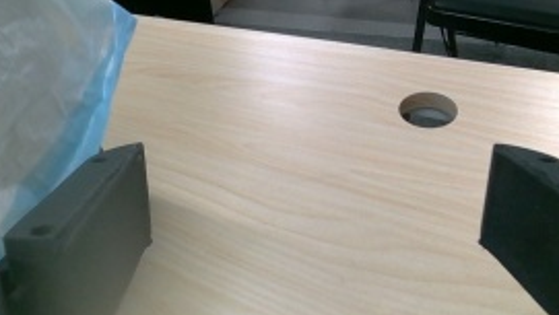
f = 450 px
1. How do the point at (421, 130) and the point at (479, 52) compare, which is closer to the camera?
the point at (421, 130)
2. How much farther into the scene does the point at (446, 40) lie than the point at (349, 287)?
1.06 m
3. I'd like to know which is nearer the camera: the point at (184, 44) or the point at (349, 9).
the point at (184, 44)
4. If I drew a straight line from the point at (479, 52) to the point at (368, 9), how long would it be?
0.55 m
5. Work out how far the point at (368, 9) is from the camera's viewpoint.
1.88 m
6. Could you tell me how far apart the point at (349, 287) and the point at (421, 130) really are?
0.16 m
